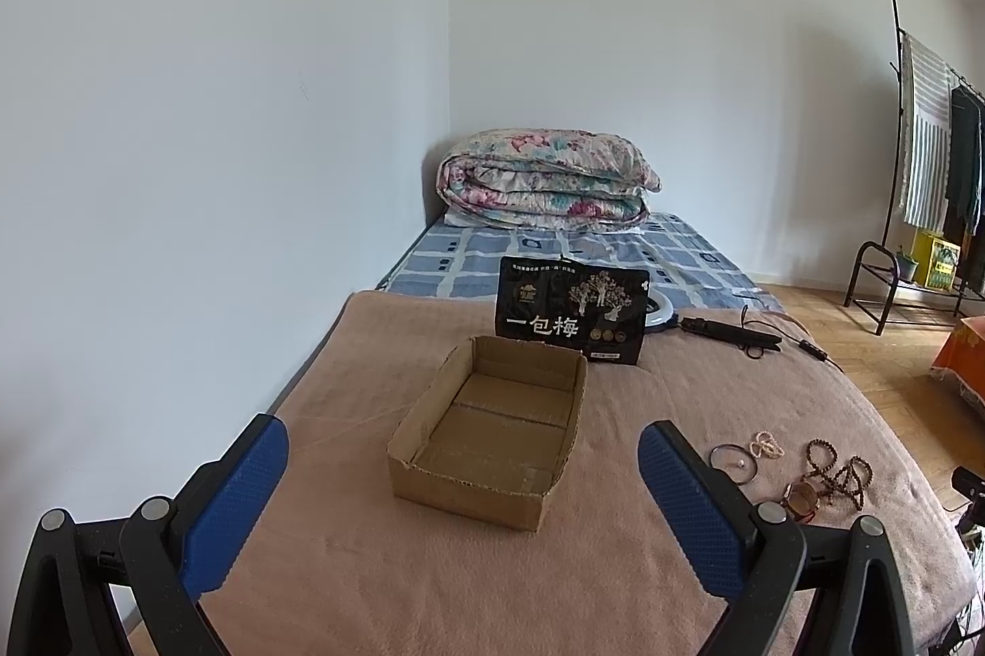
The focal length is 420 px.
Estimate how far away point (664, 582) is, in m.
0.29
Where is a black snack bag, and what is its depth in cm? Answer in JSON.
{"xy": [593, 311], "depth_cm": 62.6}
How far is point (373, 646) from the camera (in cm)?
25.1
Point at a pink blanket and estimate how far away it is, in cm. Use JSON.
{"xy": [353, 592], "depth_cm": 29.9}
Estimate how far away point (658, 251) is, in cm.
119.5
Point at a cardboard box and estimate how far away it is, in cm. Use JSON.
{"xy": [482, 447], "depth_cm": 47.1}
